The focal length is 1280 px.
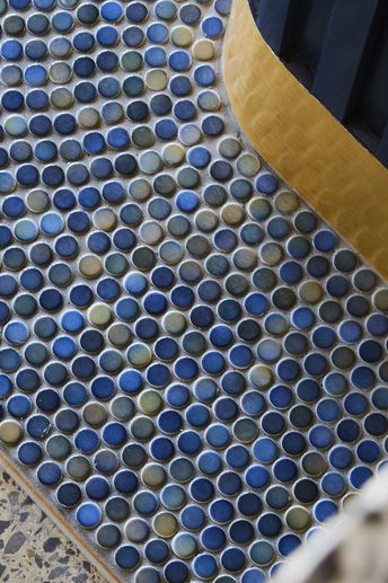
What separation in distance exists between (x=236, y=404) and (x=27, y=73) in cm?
28

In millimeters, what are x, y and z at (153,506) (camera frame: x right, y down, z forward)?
(-27, 142, 860)

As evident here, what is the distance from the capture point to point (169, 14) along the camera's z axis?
0.93 meters

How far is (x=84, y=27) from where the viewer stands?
3.07 ft

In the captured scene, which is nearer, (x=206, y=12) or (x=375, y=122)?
(x=375, y=122)

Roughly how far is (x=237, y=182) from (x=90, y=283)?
0.13 m

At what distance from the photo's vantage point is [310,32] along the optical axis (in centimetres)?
77

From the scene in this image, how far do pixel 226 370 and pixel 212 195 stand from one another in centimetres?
12

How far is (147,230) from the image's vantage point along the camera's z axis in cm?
90

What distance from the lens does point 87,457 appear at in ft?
2.84

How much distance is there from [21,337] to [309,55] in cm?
28

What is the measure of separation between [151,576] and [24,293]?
0.68 ft

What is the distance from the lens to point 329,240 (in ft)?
2.95

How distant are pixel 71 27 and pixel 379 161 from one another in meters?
0.28

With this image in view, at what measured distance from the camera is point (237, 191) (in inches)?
35.7

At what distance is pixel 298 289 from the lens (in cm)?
89

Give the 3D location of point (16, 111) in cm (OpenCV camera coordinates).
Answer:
(-13, -13, 92)

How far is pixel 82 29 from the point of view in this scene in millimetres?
933

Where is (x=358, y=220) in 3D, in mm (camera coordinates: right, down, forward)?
(110, -48, 863)
